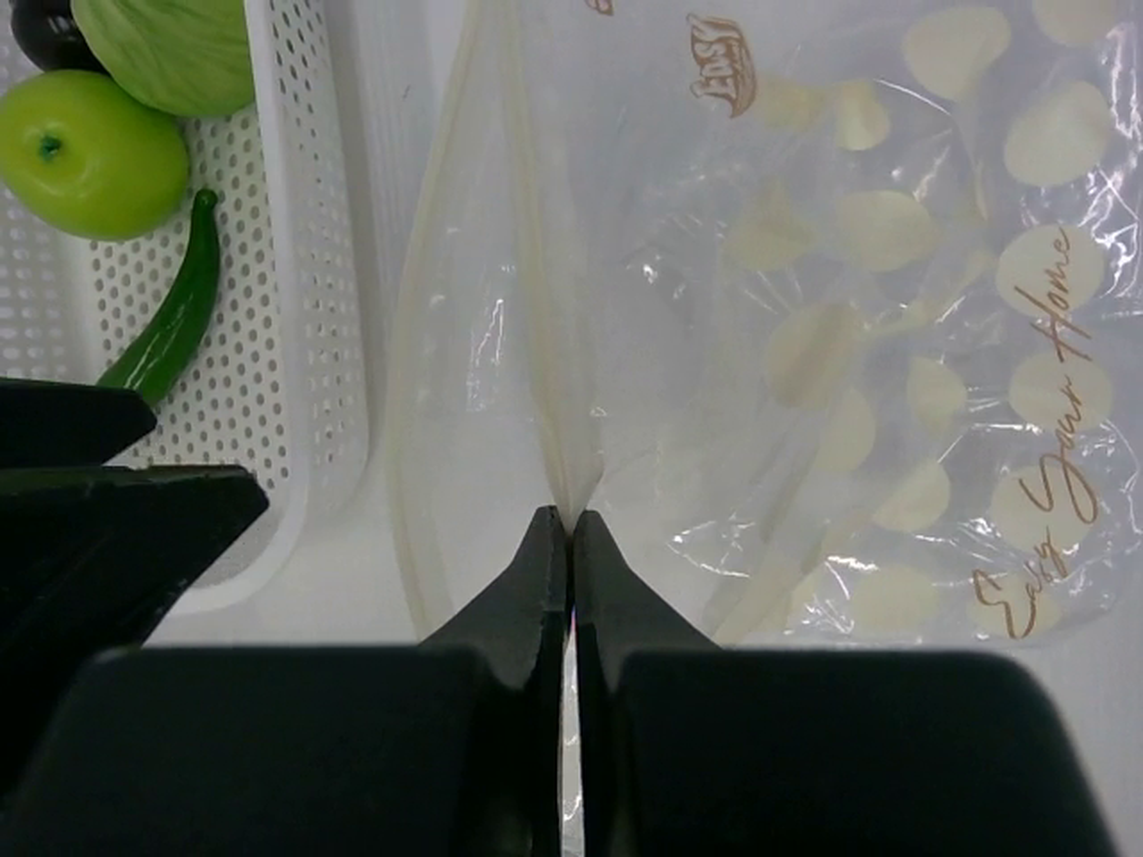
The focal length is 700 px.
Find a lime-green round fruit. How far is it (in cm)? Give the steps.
Location: (97, 165)
Opposite edges: (94, 74), (94, 238)
Span in pixels = 238 - 74 = 164 px
Physical span ≈ 7.7 cm
Distance = focal length * physical span / span in pixels = 700 * 7.7 / 164 = 32.9 cm
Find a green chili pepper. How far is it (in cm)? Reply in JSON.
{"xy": [152, 365], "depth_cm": 37.8}
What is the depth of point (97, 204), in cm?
33.5
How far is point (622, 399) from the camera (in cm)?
33.5
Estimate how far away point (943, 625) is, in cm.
30.2
